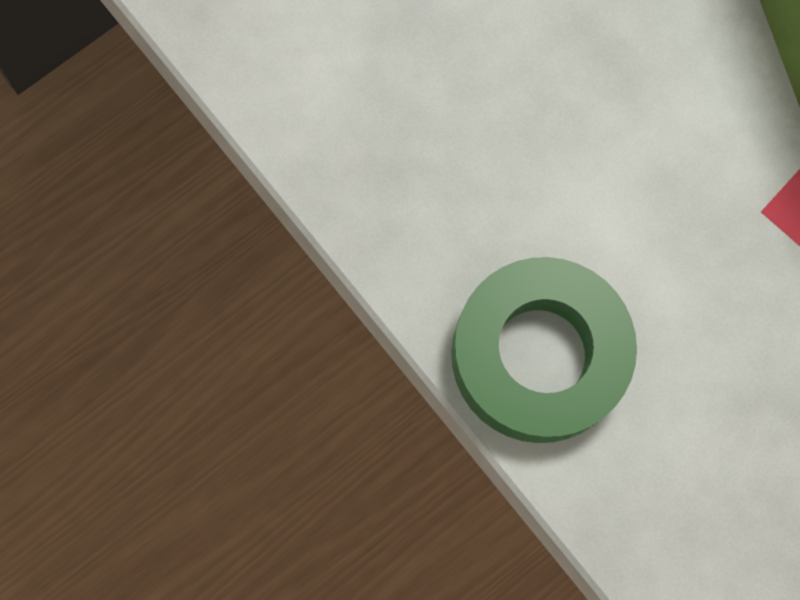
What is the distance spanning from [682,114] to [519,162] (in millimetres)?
62

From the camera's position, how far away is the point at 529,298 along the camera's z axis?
502 millimetres

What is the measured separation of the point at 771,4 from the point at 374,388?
815 mm

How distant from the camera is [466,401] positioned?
0.511 metres

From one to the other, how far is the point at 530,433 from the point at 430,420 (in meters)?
0.823

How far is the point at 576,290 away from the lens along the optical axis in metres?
0.503

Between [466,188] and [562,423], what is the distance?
9.3 centimetres

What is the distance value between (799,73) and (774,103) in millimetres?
15

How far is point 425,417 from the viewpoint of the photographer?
1.313 m

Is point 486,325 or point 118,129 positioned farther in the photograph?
point 118,129

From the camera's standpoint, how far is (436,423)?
1.313m

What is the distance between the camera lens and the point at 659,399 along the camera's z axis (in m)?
0.516

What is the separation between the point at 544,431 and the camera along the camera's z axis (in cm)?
49.3

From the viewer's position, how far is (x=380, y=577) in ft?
4.208

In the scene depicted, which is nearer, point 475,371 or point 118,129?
point 475,371

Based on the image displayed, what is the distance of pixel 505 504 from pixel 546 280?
2.686 ft

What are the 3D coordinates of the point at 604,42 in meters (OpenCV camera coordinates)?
(0.075, -0.094, 0.543)

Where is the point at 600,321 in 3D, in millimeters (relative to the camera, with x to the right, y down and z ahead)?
(68, 7, 501)

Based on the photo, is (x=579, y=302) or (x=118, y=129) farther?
(x=118, y=129)

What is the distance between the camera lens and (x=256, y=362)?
131.8 centimetres

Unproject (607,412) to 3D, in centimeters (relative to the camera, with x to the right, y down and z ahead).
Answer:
(6.9, 3.7, 49.5)
